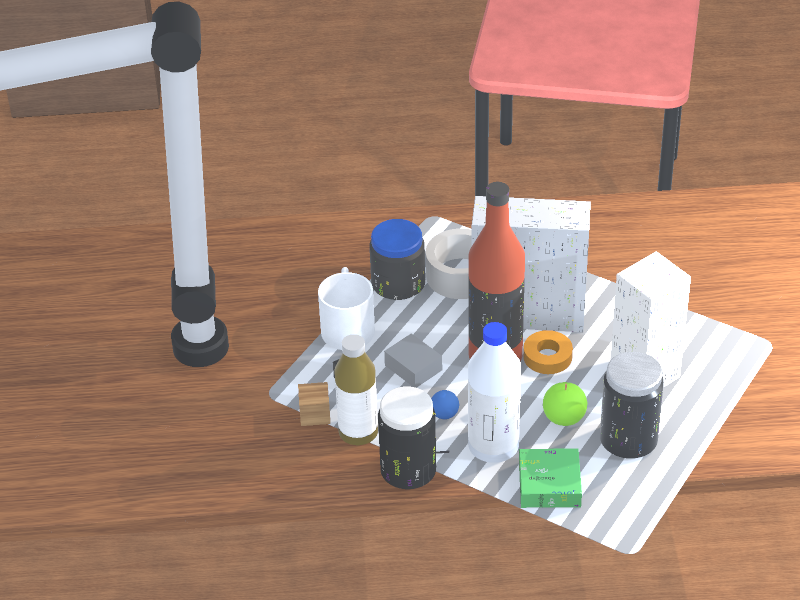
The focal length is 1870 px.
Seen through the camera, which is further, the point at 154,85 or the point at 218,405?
the point at 154,85

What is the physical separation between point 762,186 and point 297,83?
6.047 ft

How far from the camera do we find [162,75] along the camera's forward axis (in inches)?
91.50

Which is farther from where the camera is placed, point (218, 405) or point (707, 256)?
point (707, 256)

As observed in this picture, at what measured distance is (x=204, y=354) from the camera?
2.617m

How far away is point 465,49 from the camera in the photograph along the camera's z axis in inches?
181.25

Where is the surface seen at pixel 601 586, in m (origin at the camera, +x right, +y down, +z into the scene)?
(0.363, 0.516, 3.376)

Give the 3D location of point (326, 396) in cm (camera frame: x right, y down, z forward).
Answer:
(-9.9, 13.0, 253.2)

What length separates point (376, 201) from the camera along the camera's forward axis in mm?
4185

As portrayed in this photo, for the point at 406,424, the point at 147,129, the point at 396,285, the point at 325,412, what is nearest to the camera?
the point at 406,424

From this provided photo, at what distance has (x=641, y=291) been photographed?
2.450 m

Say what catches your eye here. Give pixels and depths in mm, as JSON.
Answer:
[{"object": "block", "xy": [413, 360], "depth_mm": 2596}, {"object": "bottle", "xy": [496, 275], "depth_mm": 2489}]

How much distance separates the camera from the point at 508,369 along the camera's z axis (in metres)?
2.390

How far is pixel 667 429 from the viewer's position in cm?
252.7

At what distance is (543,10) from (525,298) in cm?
141.5

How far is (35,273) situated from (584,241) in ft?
2.727

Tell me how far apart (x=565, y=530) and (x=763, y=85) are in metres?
1.476

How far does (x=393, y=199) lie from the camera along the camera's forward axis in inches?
164.91
